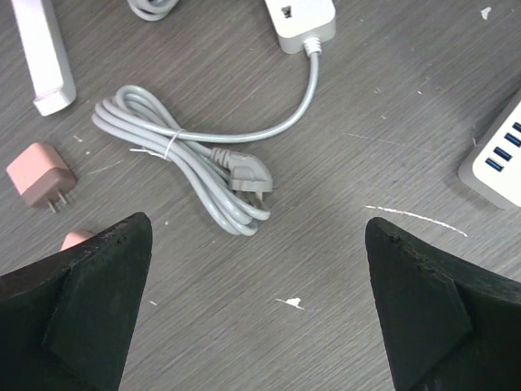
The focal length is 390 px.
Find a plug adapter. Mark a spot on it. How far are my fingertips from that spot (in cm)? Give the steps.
Where the fingertips would meet: at (257, 222), depth ≈ 14.9 cm
Plug adapter: at (42, 175), depth ≈ 33.7 cm
Ahead = object depth - fingertip depth = 33.7 - 14.9 = 18.8 cm
Right of the fingertips ≈ -18.9 cm
Down from the fingertips ≈ -1.7 cm
Total distance = √(ahead² + right² + down²) = √(18.8² + (-18.9)² + (-1.7)²) = 26.7 cm
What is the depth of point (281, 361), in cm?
31.5
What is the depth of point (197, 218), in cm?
33.8
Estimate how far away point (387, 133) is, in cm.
31.7
